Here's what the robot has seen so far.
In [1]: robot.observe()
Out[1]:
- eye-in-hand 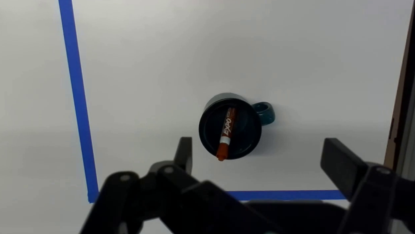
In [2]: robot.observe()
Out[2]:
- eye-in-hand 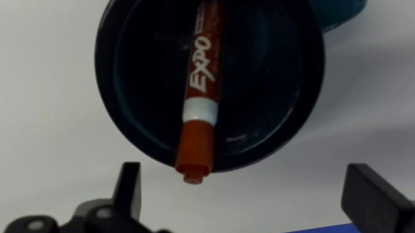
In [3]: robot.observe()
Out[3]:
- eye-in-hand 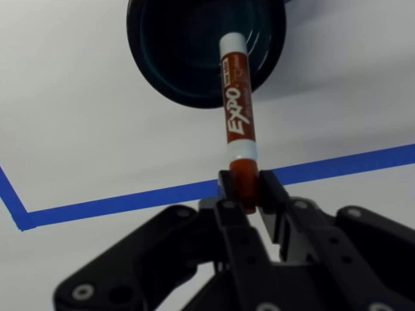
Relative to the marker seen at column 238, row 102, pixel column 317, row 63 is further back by 11.3 cm.
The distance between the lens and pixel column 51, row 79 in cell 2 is 26.5 cm.
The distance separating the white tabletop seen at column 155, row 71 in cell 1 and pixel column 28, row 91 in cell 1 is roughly 25.0 cm.
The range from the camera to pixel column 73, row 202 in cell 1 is 54.0 cm.
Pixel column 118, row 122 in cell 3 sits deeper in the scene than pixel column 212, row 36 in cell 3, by 6.2 cm.
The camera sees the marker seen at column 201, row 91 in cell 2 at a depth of 18.7 cm.
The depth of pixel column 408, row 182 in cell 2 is 30.5 cm.
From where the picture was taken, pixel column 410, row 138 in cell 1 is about 113.0 cm away.
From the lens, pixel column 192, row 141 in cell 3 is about 34.5 cm away.
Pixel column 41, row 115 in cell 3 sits 33.2 cm from the camera.
